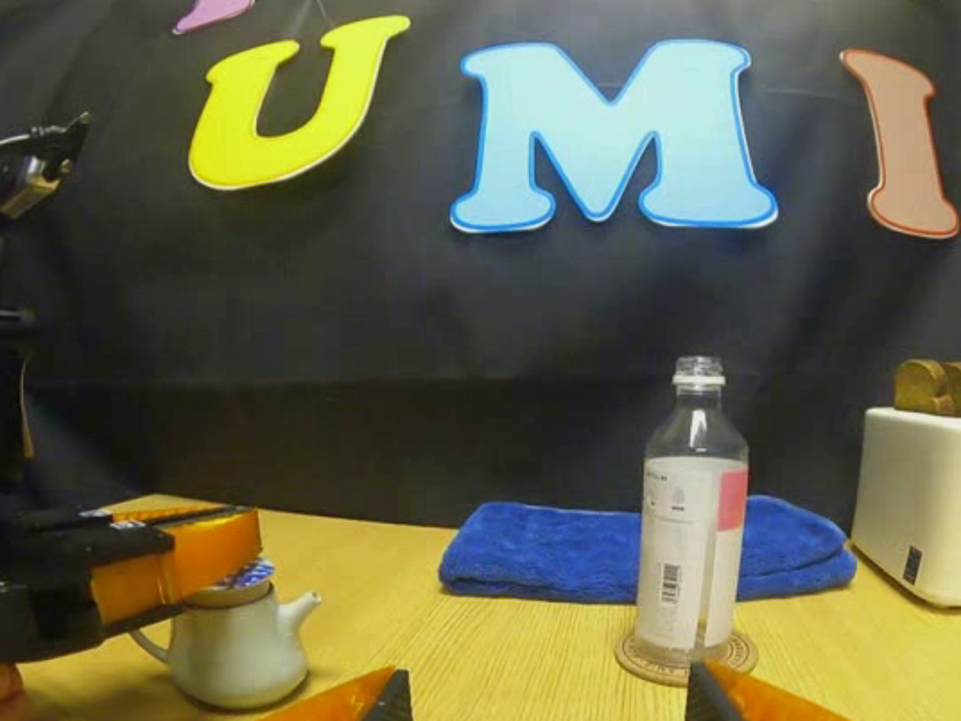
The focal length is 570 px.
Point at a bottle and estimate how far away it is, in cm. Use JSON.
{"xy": [696, 451], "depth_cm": 30.0}
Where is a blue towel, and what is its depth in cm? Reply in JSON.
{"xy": [553, 555], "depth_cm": 46.8}
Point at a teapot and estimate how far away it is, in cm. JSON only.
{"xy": [233, 657], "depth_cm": 23.6}
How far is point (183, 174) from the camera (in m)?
0.59
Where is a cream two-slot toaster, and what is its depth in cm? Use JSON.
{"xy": [960, 474], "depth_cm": 33.4}
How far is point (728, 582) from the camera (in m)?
0.31
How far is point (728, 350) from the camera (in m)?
0.58
